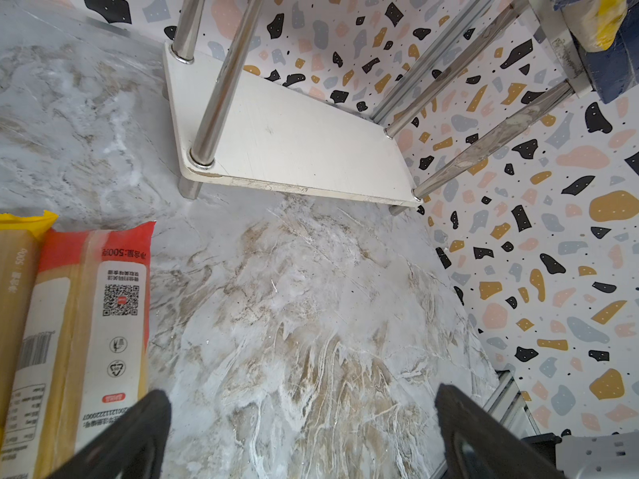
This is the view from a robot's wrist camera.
**Question:** Depth of the spot at pixel (138,126) from the viewer?
**Answer:** approximately 13.6 in

**Question:** Tell me the distance from the viewpoint to the spot at pixel (366,369).
**Answer:** approximately 15.7 in

**Question:** Can you tell if the spot at pixel (237,67) is more than 20 in away from the camera? Return a boolean.
**Answer:** false

**Question:** The spot at pixel (278,389) to the spot at pixel (223,402), how far?
**Answer:** approximately 2.6 in

**Question:** I need to know if the spot at pixel (278,389) is closer than 8.7 in to the camera. Return a boolean.
**Answer:** false

**Question:** Is the spot at pixel (623,226) nearer to the point the photo was taken from than the spot at pixel (467,446)? Return a boolean.
**Answer:** false

